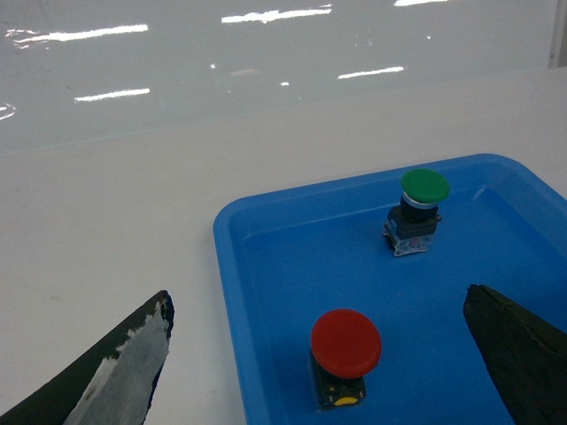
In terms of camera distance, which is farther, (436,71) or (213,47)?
(436,71)

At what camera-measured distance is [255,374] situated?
22.2 cm

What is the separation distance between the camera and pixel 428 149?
0.452 metres

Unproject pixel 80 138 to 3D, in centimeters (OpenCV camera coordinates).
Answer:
(-28.0, -11.1, 47.2)

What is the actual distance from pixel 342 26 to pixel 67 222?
0.438m

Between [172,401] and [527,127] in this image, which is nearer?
[172,401]

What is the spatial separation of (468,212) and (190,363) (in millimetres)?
298

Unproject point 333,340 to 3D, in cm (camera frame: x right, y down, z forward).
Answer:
(2.2, 6.3, 19.1)

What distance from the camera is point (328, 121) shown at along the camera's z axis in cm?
50.2

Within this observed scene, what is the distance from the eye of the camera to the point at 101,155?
0.449m

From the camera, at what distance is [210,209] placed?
37.5 centimetres

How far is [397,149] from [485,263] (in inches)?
7.44

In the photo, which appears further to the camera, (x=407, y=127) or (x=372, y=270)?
(x=407, y=127)

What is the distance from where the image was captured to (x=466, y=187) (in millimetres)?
388

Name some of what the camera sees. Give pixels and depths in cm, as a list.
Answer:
- glossy red button (345, 342): 19.0 cm

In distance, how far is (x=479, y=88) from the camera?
576 millimetres

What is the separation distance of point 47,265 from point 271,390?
23.8 centimetres

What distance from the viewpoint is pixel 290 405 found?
0.237 metres
